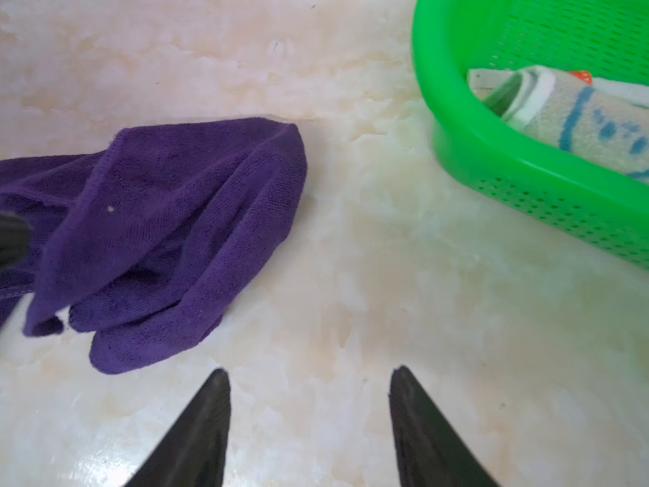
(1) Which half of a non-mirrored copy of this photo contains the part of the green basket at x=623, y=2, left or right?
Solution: right
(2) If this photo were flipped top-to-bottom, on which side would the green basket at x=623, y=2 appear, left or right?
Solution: right
